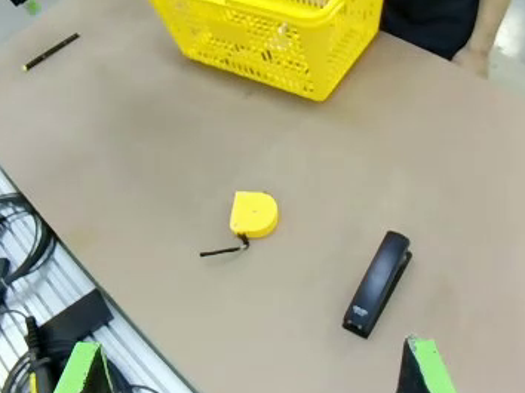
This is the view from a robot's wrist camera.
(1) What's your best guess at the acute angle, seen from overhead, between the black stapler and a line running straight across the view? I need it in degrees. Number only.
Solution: 56
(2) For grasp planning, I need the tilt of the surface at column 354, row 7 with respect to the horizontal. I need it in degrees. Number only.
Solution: 79
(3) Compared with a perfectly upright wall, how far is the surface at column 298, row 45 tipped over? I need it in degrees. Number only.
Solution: 7
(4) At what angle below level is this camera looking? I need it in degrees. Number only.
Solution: 55
